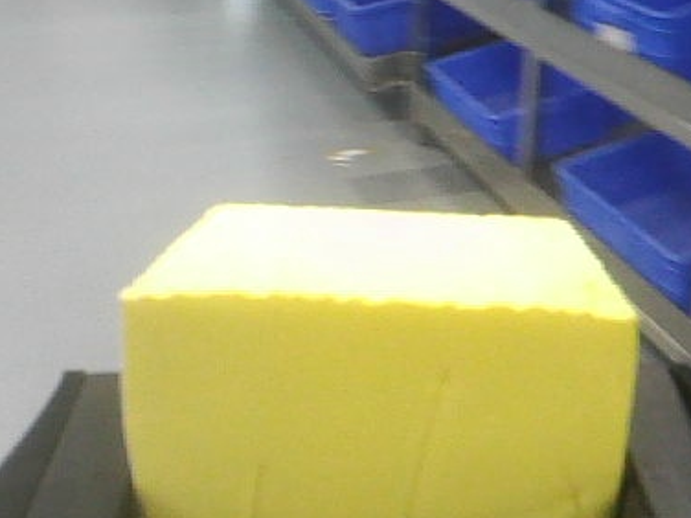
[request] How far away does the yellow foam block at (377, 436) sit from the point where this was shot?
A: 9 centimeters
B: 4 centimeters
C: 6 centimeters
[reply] A: 9 centimeters
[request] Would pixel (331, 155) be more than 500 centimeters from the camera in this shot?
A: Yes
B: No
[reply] B: No
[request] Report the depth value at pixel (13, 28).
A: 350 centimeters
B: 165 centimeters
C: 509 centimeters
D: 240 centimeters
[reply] A: 350 centimeters
